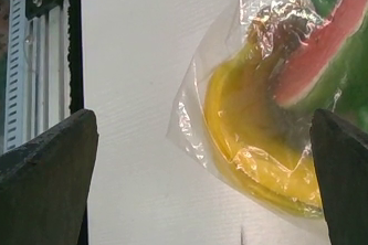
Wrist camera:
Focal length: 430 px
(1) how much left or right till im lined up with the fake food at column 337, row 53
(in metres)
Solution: 0.076 metres to the right
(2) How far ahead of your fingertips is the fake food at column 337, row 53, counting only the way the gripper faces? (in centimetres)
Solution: 7.9 centimetres
